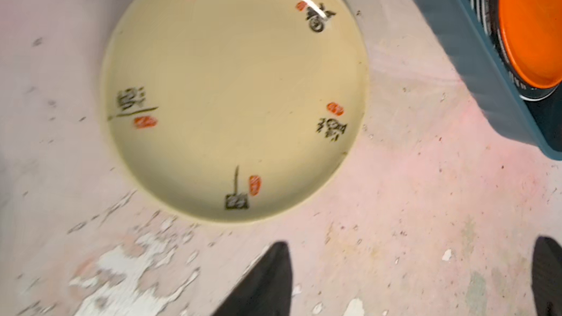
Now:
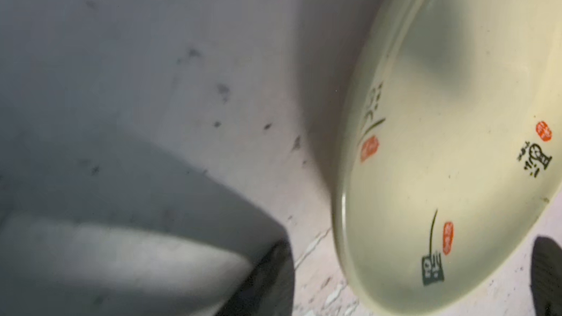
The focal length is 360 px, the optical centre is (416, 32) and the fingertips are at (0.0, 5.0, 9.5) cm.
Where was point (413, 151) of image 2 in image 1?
[192, 124]
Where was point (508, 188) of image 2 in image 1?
[311, 151]
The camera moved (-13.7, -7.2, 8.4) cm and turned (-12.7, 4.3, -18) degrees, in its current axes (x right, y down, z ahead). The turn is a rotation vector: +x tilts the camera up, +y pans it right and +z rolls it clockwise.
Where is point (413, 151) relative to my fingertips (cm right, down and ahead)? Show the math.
In image 1: (192, 124)
Lens distortion: small
With the camera's turn undone = (192, 124) rotated by (12.7, -4.3, 18) degrees = (150, -34)
Parallax in x = 150 - 413 = -263 px
Pixels from centre = 150 - 416 = -266 px
Depth = (focal length * move right - pixels from centre * move ahead) / parallax = (360 * (-13.7) - (-266) * 8.4) / (-263) = (-4932 - (-2234.4)) / (-263) = -2697.6 / (-263) = 10.3 cm
Right of the camera ≈ -0.1 cm
Down from the camera ≈ 3.2 cm
From the fingertips = (right, down, depth) - fingertips = (-0.1, 3.2, 10.3) - (0.0, 5.0, 9.5) = (-0.1, -1.8, 0.8) cm
Between the fingers? no
